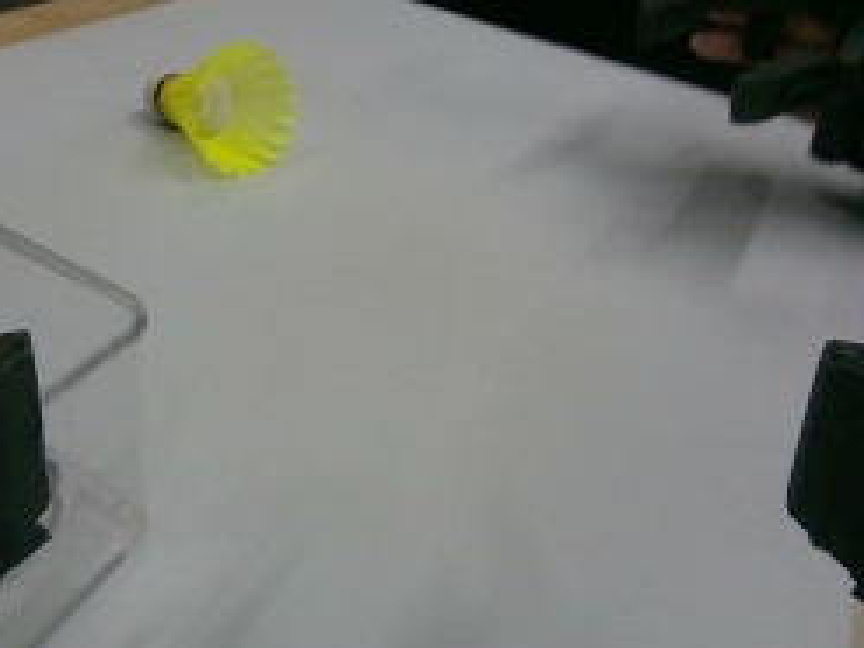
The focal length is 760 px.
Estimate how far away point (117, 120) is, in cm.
41.0
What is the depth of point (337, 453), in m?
0.253
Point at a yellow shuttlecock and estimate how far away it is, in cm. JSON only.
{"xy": [225, 99], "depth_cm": 38.4}
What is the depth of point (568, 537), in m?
0.240
